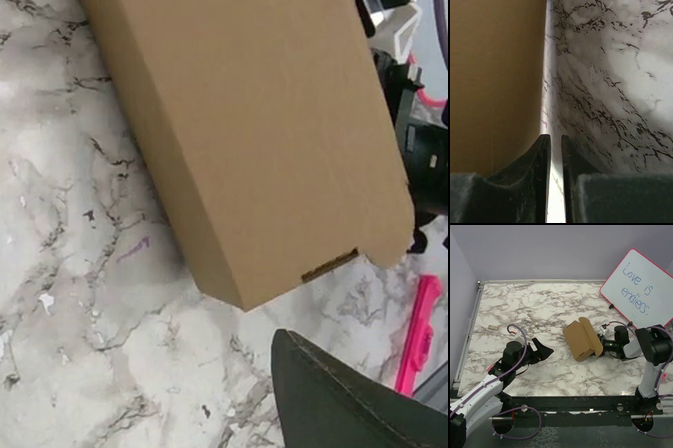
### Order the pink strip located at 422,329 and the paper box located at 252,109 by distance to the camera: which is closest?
paper box

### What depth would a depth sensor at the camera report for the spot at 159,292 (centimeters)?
31.0

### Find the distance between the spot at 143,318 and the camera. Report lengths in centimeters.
29.9

